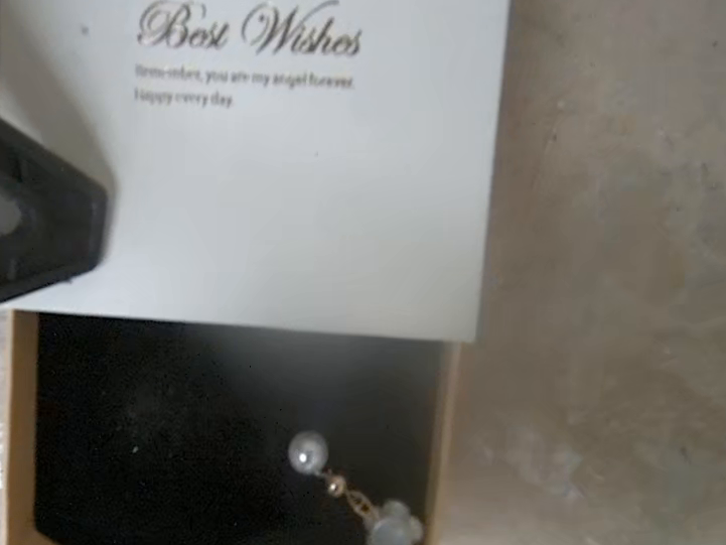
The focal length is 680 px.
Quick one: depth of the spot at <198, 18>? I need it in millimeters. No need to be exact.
From where the picture was taken, the spot at <198, 18> is about 124 millimetres away.
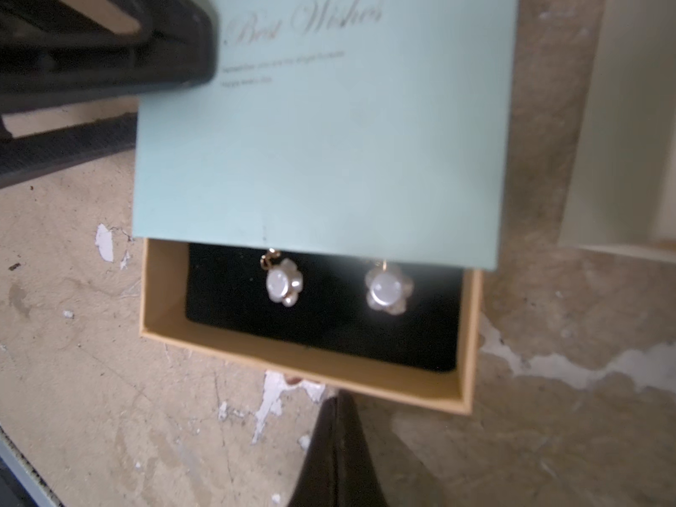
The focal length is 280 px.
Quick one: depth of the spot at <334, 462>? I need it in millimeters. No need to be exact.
From where the picture was taken, the spot at <334, 462> is about 67 millimetres away.
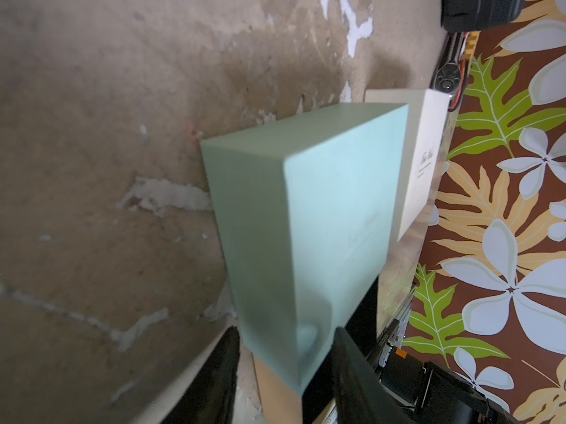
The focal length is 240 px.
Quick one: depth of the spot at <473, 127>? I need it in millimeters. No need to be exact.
From where the picture was taken, the spot at <473, 127> is about 570 millimetres away.
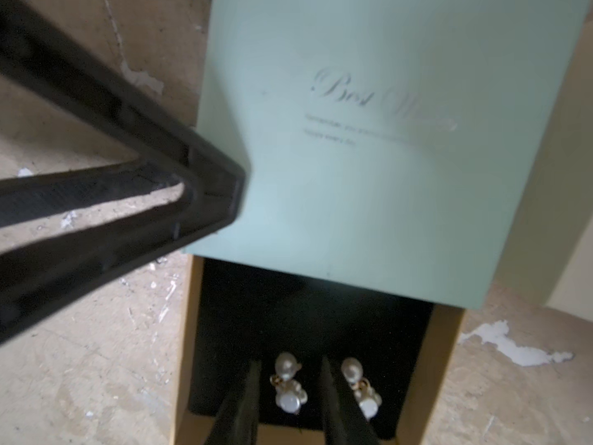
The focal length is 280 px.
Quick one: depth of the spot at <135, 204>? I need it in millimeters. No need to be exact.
From where the picture was taken, the spot at <135, 204> is about 110 millimetres away.
